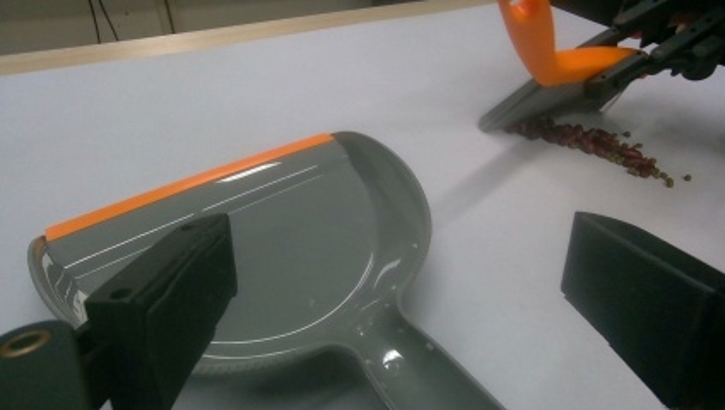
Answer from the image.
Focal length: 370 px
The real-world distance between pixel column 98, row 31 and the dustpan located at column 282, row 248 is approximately 130.7 cm.
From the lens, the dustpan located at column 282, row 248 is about 19.9 cm away.
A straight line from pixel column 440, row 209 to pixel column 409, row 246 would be 4.0 cm long.
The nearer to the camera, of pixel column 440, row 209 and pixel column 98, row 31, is pixel column 440, row 209.
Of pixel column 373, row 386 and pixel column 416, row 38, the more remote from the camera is pixel column 416, row 38.
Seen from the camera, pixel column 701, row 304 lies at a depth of 6.1 cm.
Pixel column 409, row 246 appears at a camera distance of 21.1 cm.
